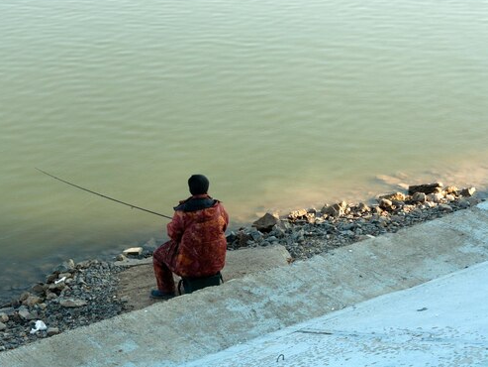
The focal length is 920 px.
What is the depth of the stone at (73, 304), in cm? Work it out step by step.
Opposite edges: (59, 303), (87, 303)
Actual span ≈ 20.3 cm
Span in the image = 87 − 59 = 28 px
Distance = focal length × actual span / span in the image = 920 × 20.3 / 28 = 667.0 cm
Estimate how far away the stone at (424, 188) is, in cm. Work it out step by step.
Opposite edges: (407, 191), (442, 187)
Actual span ≈ 36.3 cm
Span in the image = √((442 − 407)² + (191 − 187)²) = 35 px
Distance = focal length × actual span / span in the image = 920 × 36.3 / 35 = 954.2 cm
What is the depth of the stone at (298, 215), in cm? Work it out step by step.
Opposite edges: (287, 217), (307, 212)
Actual span ≈ 19.9 cm
Span in the image = √((307 − 287)² + (217 − 212)²) = 21 px
Distance = focal length × actual span / span in the image = 920 × 19.9 / 21 = 871.8 cm
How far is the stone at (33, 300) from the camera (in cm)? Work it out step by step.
Opposite edges: (20, 299), (42, 300)
Actual span ≈ 17.1 cm
Span in the image = √((42 − 20)² + (300 − 299)²) = 22 px
Distance = focal length × actual span / span in the image = 920 × 17.1 / 22 = 715.1 cm
